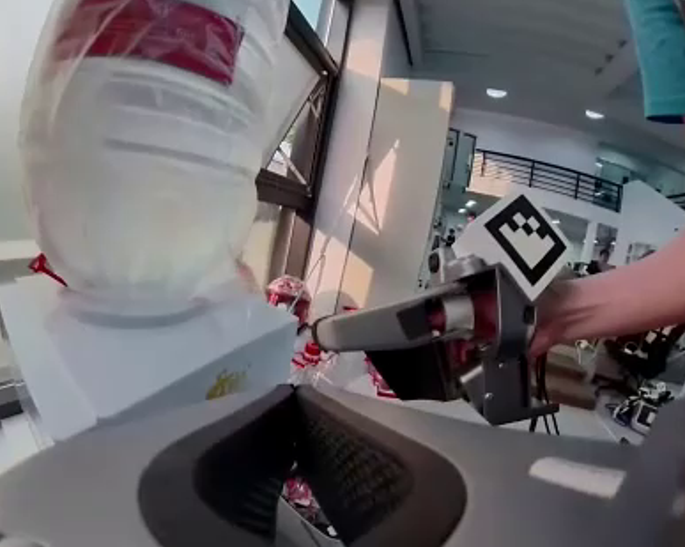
lens-to-spot at (234,349) distance (mm): 219
proximity winner the spot at (229,160) vs the spot at (399,96): spot at (229,160)
the spot at (275,236) depth estimate (mm): 1571
depth to the spot at (124,75) (mm): 111
est. distance the spot at (335,30) to the spot at (399,96) (mm): 627
camera depth of the spot at (335,30) (mm): 1298
